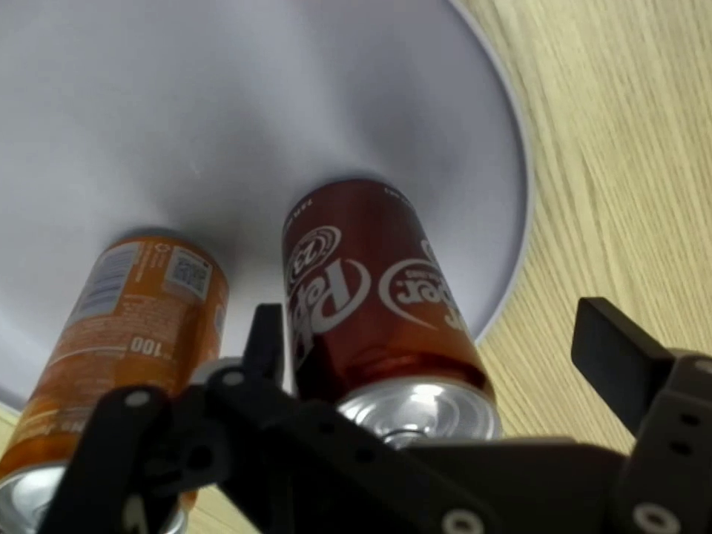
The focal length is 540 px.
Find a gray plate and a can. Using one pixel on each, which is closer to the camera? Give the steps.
Gray plate: at (67, 121), depth ~ 19.2 cm
Can: at (386, 360), depth ~ 13.8 cm
Depths: 13.8 < 19.2
Closer to the camera: can
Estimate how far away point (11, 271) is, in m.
0.23
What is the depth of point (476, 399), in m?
0.14
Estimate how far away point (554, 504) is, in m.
0.08
